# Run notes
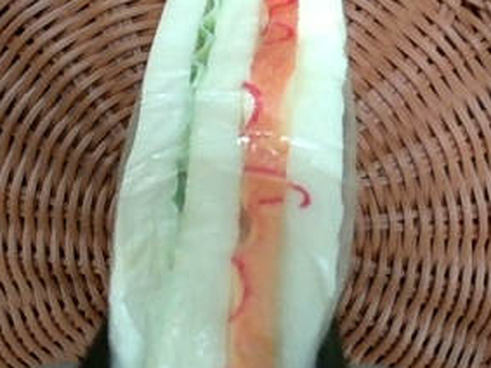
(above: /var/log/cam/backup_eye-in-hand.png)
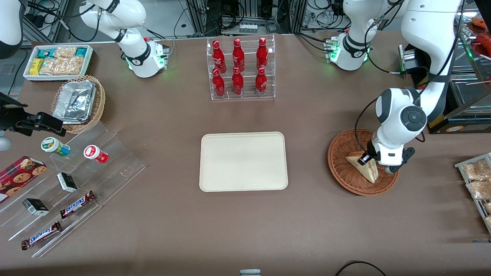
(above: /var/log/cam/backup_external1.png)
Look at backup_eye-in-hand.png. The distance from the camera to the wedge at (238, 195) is 5.5 inches.
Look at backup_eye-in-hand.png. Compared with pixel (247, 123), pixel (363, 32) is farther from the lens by 2.5 inches.
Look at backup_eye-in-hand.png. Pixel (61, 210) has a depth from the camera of 9.2 inches.
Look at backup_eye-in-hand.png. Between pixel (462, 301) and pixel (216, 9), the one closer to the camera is pixel (216, 9).
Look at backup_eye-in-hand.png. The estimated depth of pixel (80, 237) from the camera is 9.3 inches.
